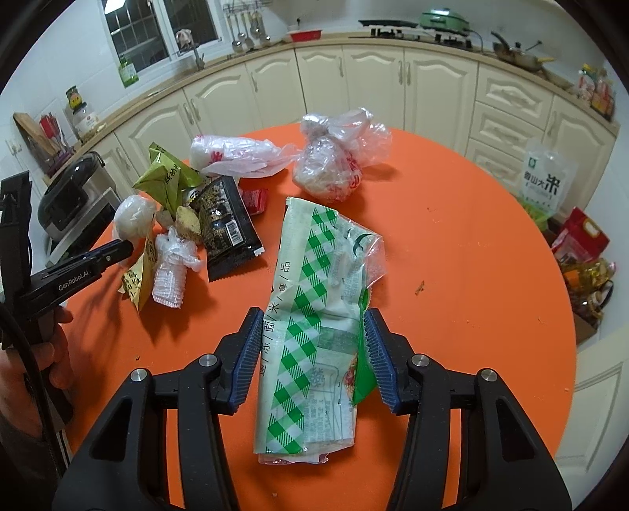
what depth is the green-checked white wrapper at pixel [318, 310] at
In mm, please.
Somewhere near 112 millimeters.
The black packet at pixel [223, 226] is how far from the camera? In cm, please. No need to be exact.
Approximately 19 centimeters.
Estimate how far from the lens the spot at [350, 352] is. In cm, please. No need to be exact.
Depth: 11 centimeters.
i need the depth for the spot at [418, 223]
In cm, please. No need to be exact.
The camera is 18 centimeters from the spot at [418, 223].
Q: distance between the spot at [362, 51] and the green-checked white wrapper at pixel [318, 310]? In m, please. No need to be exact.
1.52 meters
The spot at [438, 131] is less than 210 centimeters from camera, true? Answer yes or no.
Yes
